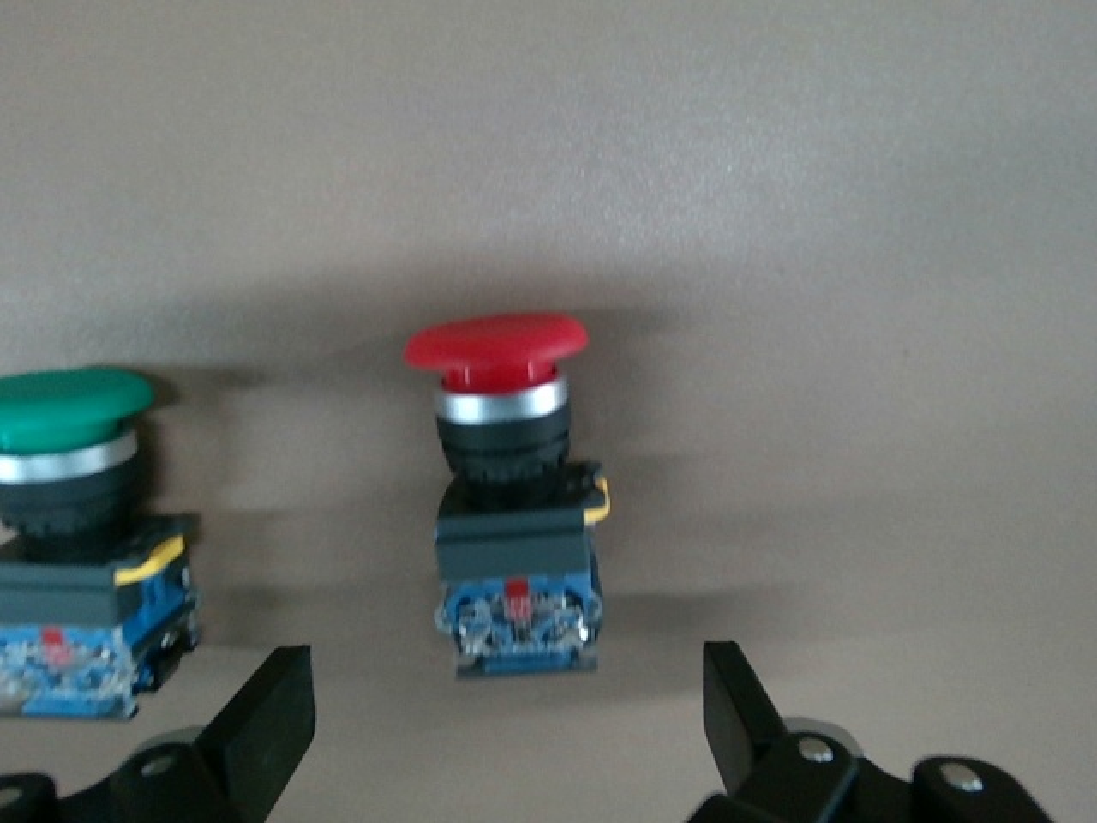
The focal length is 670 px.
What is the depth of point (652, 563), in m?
0.176
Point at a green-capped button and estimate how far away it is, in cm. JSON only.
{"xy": [52, 410], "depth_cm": 14.0}
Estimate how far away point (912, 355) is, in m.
0.162
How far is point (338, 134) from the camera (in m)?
0.152
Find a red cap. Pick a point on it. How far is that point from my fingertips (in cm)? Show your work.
Where the fingertips would meet: pixel (508, 655), depth: about 16.4 cm
Red cap: pixel (504, 352), depth: about 13.7 cm
Forward = object depth - fingertip depth = 13.7 - 16.4 = -2.7 cm
Right of the fingertips: about 0.1 cm
Down from the fingertips: about -7.3 cm
Distance = sqrt(forward^2 + right^2 + down^2) = sqrt((-2.7)^2 + 0.1^2 + (-7.3)^2) = 7.8 cm
